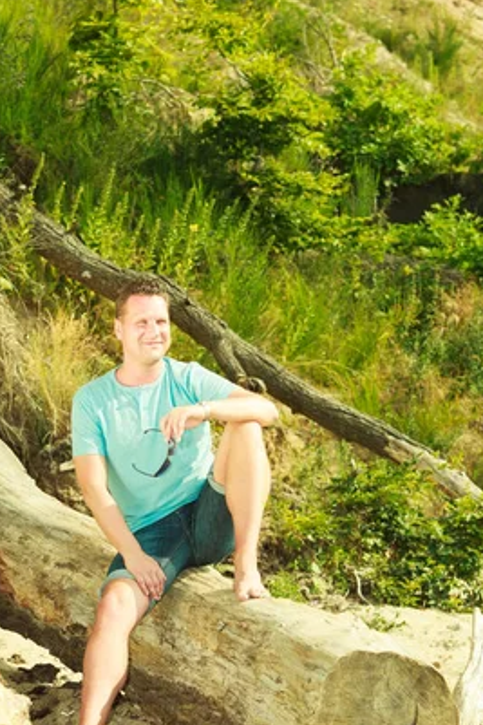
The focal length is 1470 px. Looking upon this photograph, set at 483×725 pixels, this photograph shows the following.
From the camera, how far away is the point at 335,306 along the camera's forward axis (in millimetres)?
9987

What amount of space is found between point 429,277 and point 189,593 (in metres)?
6.44

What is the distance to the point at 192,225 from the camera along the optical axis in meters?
9.10

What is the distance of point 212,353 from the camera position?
836 cm

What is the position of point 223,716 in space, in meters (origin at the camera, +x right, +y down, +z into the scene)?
(-0.06, 1.16, 4.78)

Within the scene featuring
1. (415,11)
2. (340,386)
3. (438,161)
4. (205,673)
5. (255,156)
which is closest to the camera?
(205,673)

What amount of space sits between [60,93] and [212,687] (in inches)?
258

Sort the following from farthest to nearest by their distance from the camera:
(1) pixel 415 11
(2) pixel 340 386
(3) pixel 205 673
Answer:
(1) pixel 415 11 > (2) pixel 340 386 > (3) pixel 205 673

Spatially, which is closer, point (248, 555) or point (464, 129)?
point (248, 555)

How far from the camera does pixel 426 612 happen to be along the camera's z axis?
7.31 metres

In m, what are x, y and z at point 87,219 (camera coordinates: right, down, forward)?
(-0.97, -0.90, 9.30)

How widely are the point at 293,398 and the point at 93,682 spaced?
371 centimetres

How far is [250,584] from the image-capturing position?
485 cm

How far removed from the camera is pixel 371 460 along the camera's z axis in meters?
8.90

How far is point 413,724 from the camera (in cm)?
469

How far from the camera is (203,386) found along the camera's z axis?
5.18 m

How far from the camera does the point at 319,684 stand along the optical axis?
448 centimetres

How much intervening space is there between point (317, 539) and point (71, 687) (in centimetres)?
240

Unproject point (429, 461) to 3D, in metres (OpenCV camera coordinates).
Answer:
(1.02, 0.54, 7.94)

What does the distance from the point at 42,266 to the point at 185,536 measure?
4.03 metres

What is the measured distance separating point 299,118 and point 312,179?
0.46 m

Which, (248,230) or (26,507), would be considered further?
(248,230)

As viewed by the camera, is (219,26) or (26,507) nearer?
(26,507)
